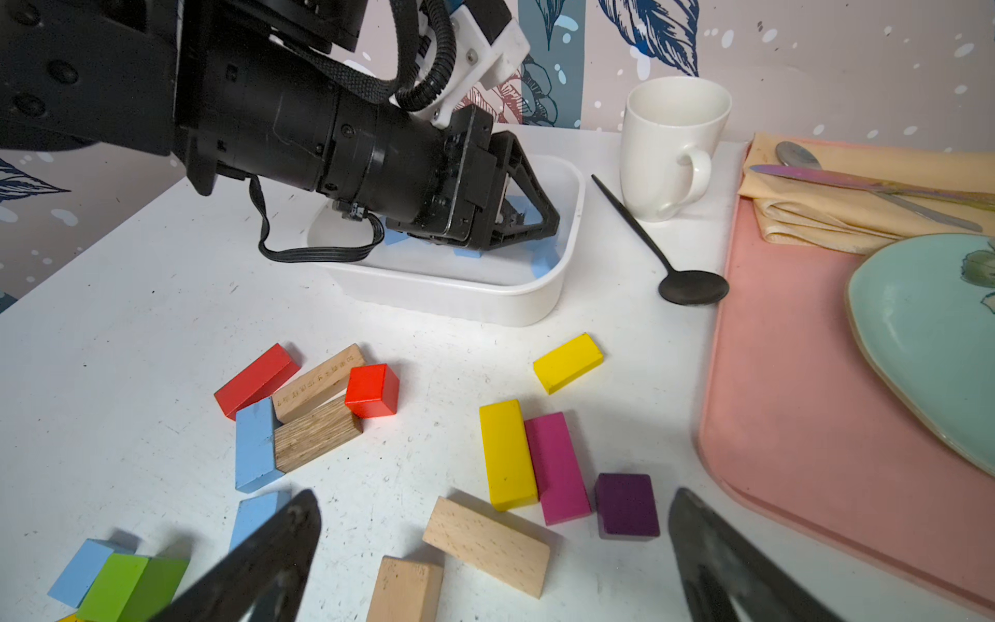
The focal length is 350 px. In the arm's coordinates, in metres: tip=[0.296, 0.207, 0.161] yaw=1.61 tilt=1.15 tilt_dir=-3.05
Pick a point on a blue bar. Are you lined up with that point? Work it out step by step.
Blue bar: pixel (256, 443)
Spot straight below the gripper: (522, 561)
Gap right in the picture ≈ -0.198 m
Gap up in the picture ≈ 0.069 m
Picture right, in the arm's axes = (cos(yaw), sin(yaw)) = (cos(1.61), sin(1.61)) = (-0.039, 0.999)
Picture up, in the arm's axes = (-sin(yaw), cos(yaw)) = (-0.999, -0.039)
Move = gap right × picture right + gap up × picture up = -0.198 × (-0.039, 0.999) + 0.069 × (-0.999, -0.039) = (-0.061, -0.200) m
New position = tip + move = (0.296, 0.207) + (-0.061, -0.200) = (0.235, 0.007) m
Length of the move = √((-0.061)² + (-0.200)²) = 0.209 m
Lined up (within 0.02 m)? 0.209 ≥ 0.02, so no
